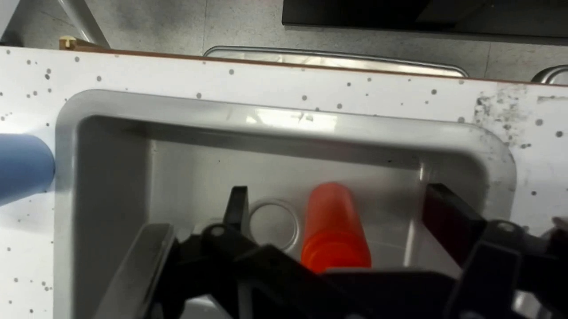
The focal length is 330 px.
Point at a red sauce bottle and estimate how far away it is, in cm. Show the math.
Position in the image: (335, 226)
Opposite edges: (304, 229), (361, 224)
Span in the image = √((361 - 304)² + (229 - 224)²) = 57 px
Real span ≈ 2.7 cm
Distance from the camera = focal length × real span / span in the image = 330 × 2.7 / 57 = 15.6 cm
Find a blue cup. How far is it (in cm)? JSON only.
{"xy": [22, 165], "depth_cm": 17.6}
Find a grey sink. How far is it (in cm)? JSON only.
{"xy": [186, 110], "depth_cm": 16.9}
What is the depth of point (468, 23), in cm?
63.2
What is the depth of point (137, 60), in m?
0.17
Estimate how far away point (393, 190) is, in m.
0.21
